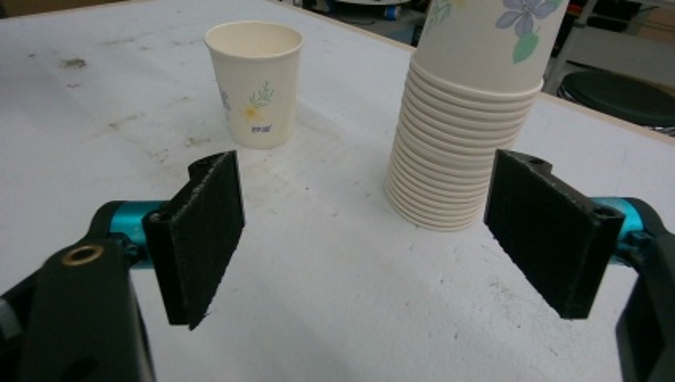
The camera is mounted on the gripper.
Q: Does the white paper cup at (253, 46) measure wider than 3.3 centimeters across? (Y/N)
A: Y
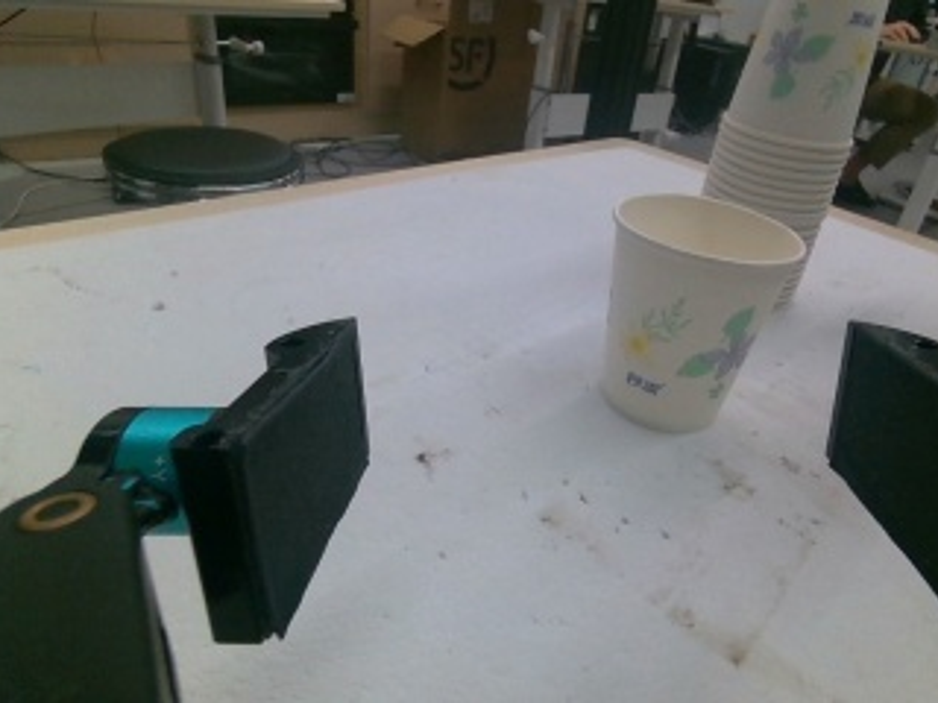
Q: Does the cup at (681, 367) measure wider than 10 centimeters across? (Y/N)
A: N
